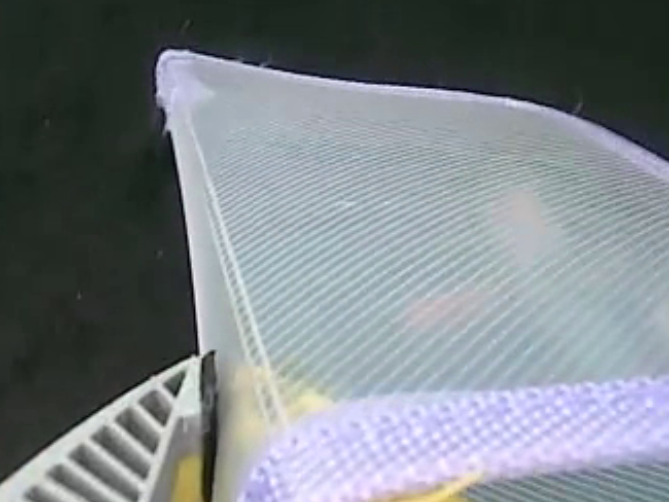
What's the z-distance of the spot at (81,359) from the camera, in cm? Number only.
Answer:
28.5
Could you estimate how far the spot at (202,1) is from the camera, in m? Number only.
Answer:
0.308
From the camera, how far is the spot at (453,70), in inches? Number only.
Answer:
12.1
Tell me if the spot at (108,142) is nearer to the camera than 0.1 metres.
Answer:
no
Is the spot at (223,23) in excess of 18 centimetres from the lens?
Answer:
yes
